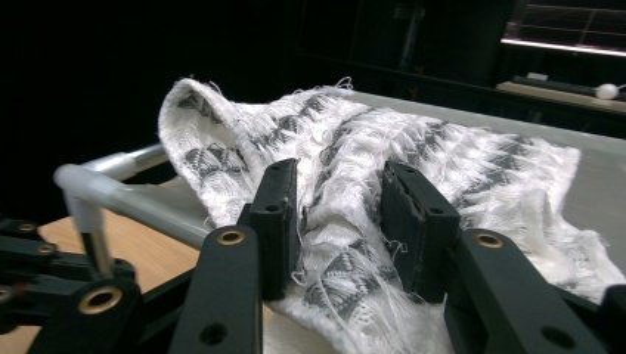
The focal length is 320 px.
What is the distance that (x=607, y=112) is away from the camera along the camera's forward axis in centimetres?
95.6

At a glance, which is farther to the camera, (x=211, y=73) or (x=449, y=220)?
(x=211, y=73)

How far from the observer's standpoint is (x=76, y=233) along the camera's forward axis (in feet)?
1.25

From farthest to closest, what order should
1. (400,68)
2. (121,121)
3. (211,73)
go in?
1. (400,68)
2. (211,73)
3. (121,121)

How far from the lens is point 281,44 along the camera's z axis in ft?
4.78

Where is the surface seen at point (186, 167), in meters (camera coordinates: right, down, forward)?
(-0.048, -0.004, 0.123)

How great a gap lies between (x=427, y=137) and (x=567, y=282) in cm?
8.8

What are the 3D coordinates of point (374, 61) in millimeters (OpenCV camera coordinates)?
(311, -583, 1614)

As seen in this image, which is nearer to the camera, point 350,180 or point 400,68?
point 350,180

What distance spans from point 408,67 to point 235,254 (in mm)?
2076

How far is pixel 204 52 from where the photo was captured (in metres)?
1.20

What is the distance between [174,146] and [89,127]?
1.07 meters

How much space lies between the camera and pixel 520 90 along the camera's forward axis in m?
1.15

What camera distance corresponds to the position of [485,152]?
0.533 ft

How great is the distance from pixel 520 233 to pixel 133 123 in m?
1.21

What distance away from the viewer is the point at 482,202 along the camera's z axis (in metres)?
0.13

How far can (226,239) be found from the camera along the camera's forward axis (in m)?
0.07
